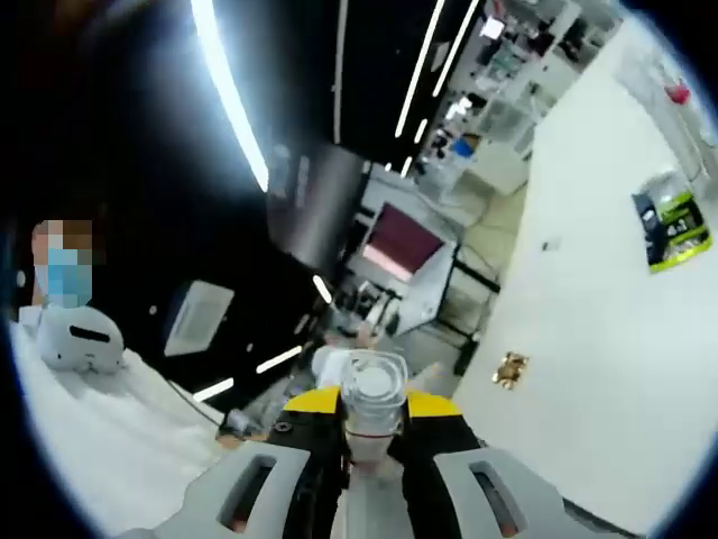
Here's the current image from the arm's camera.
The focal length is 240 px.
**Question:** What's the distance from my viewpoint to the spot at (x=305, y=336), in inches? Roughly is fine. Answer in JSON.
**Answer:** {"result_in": 185}

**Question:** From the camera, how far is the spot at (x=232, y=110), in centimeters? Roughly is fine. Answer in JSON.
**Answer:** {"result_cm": 120}

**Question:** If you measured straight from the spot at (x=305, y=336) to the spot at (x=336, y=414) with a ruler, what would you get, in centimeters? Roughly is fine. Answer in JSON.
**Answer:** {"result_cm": 495}

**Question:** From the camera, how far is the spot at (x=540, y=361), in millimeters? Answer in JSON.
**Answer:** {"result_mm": 289}

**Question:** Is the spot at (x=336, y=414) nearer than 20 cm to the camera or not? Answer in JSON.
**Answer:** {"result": true}

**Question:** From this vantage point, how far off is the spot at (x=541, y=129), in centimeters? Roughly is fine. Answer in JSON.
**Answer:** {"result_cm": 66}

